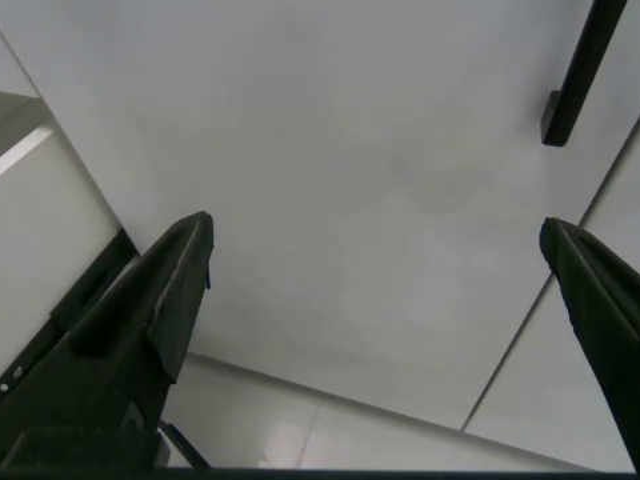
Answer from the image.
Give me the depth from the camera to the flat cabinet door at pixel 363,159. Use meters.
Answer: 0.303 meters
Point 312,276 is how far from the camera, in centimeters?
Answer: 43.7 centimeters
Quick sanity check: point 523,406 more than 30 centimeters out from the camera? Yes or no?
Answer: Yes
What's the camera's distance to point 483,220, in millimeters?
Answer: 305 millimeters
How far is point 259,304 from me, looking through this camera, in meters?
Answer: 0.521 meters
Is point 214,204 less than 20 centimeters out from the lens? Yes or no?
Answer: No
